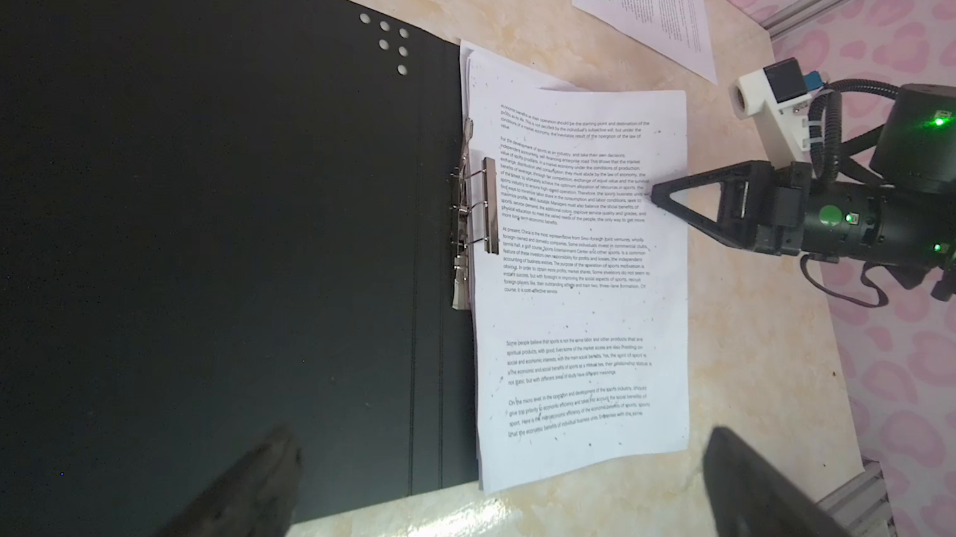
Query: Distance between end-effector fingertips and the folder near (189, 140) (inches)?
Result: about 9.1 inches
